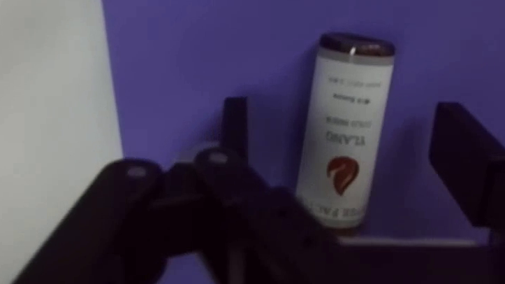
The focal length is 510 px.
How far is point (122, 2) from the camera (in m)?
0.164
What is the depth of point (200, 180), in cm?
11.6
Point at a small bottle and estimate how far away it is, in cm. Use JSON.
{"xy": [345, 138], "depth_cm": 15.7}
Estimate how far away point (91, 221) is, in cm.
9.8
